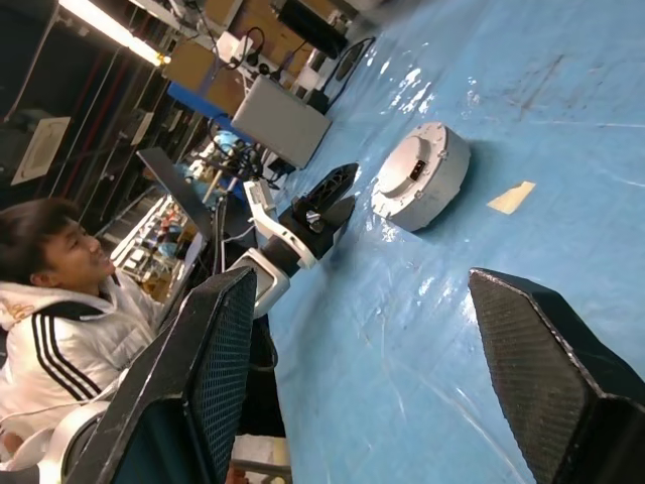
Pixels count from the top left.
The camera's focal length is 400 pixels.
Query: How far is the spot at pixel (x=326, y=40) located from the spot at pixel (x=367, y=91)? In millimeters, please.
Result: about 358 mm
Query: Report the depth value at the housing @ (x=422, y=177). In millimeters, please.
Result: about 286 mm
Query: Tell me the depth offset from the spot at pixel (x=311, y=135) to the white jacket @ (x=72, y=313). In millimeters, please.
Result: about 156 mm
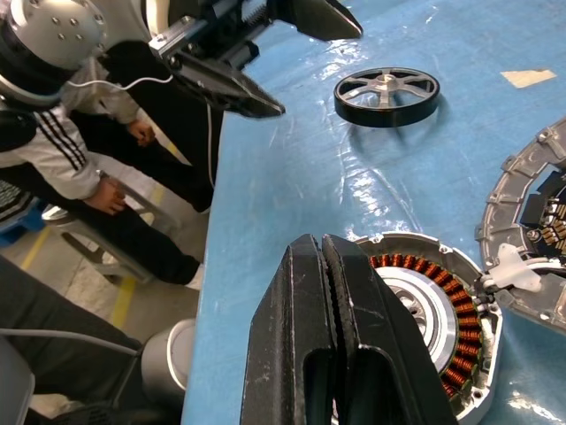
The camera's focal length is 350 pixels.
Query: How far is the spot at pixel (x=326, y=27) located from the spot at pixel (x=351, y=335)? In millimeters, please.
Result: about 203 mm
Query: Report the depth value at the spot at pixel (x=312, y=270). In millimeters, please.
Result: about 77 mm
Query: Tell me the depth offset from the spot at pixel (x=326, y=27) to the spot at pixel (x=428, y=79). In millimeters, please.
Result: about 73 mm
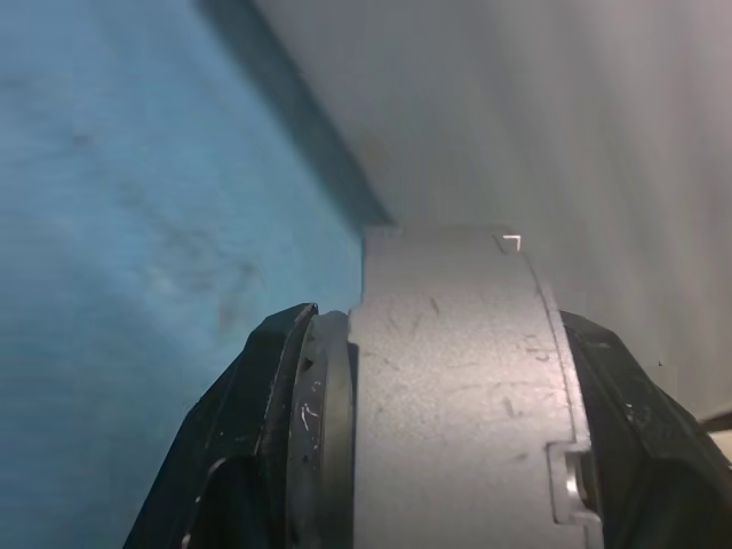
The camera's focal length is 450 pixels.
Query: How far is the spot at pixel (x=108, y=94) located from the lid @ (x=458, y=389)? In millimeters, please.
Result: about 226 mm
Query: Report the depth value at the lid @ (x=458, y=389). In millimeters, please.
Result: about 64 mm
